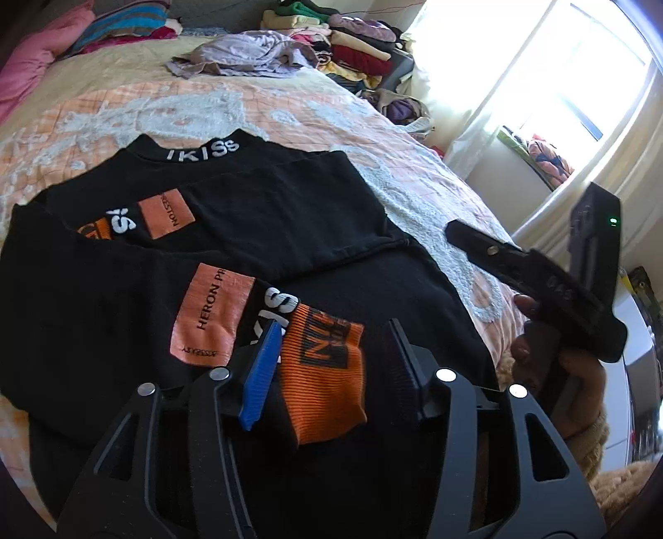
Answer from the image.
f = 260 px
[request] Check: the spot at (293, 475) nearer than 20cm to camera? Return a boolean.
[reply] true
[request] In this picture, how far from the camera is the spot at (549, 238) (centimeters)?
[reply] 110.3cm
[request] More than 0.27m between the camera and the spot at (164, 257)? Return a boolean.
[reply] false
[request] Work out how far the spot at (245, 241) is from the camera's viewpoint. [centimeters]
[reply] 19.8cm
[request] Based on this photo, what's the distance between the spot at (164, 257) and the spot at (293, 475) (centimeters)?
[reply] 16.2cm
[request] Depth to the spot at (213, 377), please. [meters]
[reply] 0.071m
